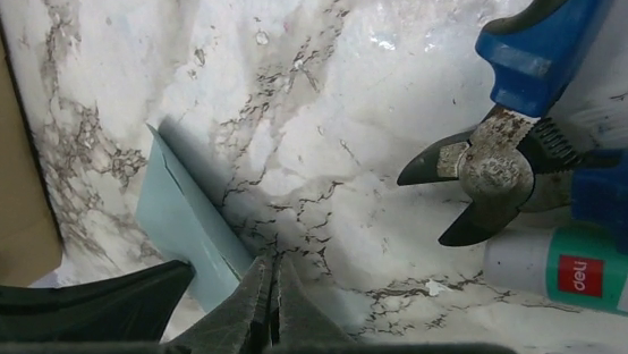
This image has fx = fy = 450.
### The small white cap located at 515,255 — how wide is it in reality?
0.015m

### what depth is the small white cap located at 515,255 at
0.112m

